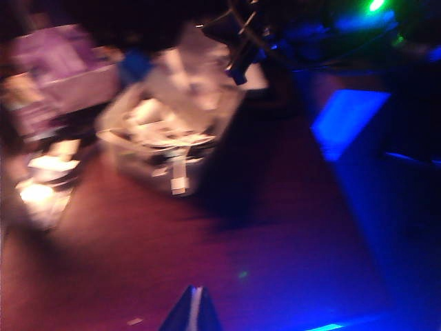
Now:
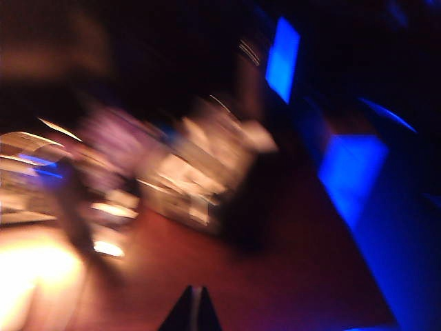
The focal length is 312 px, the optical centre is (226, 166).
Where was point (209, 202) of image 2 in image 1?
[186, 160]
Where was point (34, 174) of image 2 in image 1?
out of view
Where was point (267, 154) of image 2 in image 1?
[252, 96]
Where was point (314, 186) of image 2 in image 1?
[308, 141]
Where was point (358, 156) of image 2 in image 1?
[353, 106]
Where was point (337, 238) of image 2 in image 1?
[335, 207]
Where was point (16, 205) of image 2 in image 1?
out of view
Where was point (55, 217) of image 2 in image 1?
out of view
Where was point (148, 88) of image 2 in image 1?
out of view
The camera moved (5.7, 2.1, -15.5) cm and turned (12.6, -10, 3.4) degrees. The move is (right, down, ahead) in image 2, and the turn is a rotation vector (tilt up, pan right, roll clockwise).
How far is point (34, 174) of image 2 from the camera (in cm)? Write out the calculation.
In image 1: out of view, so can't triangulate
Depth ≈ 47.1 cm
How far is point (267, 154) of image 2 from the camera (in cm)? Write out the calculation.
In image 1: (252, 96)
Lens distortion: small
With the camera's turn undone = (252, 96) rotated by (-12.6, 10, -3.4) degrees = (305, 162)
Parallax in x = 305 − 267 = 38 px
Pixels from centre = 305 − 226 = 79 px
Depth = (focal length × move right − pixels from centre × move ahead) / parallax = (312 × 5.7 − 79 × (-15.5)) / 38 = (1778.4 − (-1224.5)) / 38 = 3002.9 / 38 = 79.0 cm
